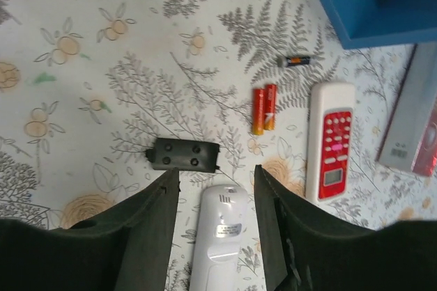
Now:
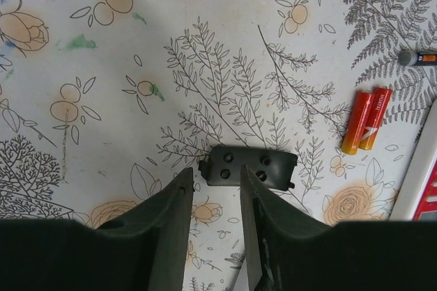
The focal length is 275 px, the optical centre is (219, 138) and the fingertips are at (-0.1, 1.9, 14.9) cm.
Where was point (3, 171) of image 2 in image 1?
out of view
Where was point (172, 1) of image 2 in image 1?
[107, 43]
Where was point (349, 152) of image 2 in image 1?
[258, 133]
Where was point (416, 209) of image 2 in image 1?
[320, 170]
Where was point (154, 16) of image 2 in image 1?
[95, 54]
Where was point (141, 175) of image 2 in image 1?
[102, 172]
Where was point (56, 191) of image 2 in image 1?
[34, 194]
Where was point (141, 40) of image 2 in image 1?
[88, 71]
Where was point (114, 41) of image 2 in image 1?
[68, 74]
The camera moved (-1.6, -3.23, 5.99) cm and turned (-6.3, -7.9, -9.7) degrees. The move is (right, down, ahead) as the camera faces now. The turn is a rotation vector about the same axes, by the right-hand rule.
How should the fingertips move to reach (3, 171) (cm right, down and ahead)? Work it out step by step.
Match in image 1: out of view, so can't triangulate
Estimated depth ≈ 14.0 cm
Right of the camera ≈ -11.2 cm
Down from the camera ≈ 1.7 cm
From the fingertips = (right, down, depth) - fingertips = (-11.2, 1.7, 14.0) - (-0.1, 1.9, 14.9) = (-11.1, -0.2, -0.9) cm
Between the fingers? no
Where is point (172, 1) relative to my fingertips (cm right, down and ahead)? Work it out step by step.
Match in image 1: (107, 43)
Lens distortion: small
With the camera's turn undone = (107, 43) rotated by (6.3, 7.9, 9.7) degrees = (165, -2)
Disparity in x = 165 - 172 = -7 px, too small to triangulate
Estimated depth ≈ 13.2 cm
Right of the camera = (x - centre x) * depth / focal length = (172 - 219) * 13.2 / 275 = -2.3 cm
Down from the camera = (y - centre y) * depth / focal length = (1 - 138) * 13.2 / 275 = -6.6 cm
From the fingertips = (right, down, depth) - fingertips = (-2.3, -6.6, 13.2) - (-0.1, 1.9, 14.9) = (-2.2, -8.5, -1.7) cm
Between the fingers? no
